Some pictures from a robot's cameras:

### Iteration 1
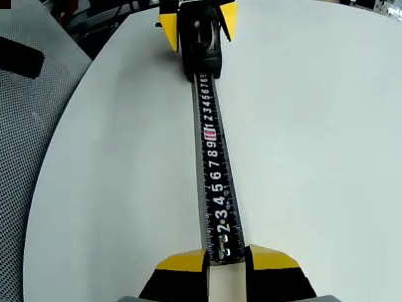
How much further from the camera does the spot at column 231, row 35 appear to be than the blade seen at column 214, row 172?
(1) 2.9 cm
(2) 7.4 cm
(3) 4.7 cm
2

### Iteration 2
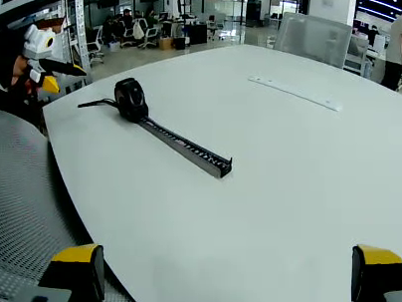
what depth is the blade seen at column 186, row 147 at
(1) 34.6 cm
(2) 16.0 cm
1

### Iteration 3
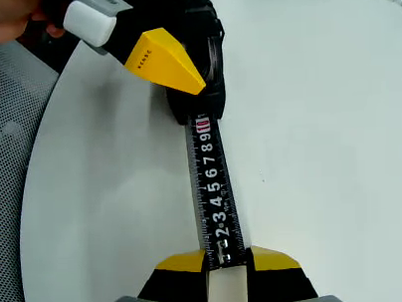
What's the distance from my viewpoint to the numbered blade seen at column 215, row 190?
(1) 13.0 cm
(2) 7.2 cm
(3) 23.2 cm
1
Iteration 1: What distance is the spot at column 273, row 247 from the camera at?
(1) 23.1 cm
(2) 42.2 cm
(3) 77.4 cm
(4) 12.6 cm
4
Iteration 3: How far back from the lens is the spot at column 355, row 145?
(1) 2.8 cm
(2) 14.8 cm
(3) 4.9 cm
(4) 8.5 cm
2
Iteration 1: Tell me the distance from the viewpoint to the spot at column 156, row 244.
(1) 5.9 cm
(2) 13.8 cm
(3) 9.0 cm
2
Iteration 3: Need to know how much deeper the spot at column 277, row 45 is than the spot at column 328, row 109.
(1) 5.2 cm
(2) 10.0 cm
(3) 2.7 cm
1
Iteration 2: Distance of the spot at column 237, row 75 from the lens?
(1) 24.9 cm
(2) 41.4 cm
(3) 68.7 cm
3
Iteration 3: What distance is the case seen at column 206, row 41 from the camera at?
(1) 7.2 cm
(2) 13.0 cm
2
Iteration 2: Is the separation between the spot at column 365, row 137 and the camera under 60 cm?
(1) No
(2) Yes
2
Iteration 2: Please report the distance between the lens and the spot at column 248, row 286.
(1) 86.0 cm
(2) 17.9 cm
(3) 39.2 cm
2
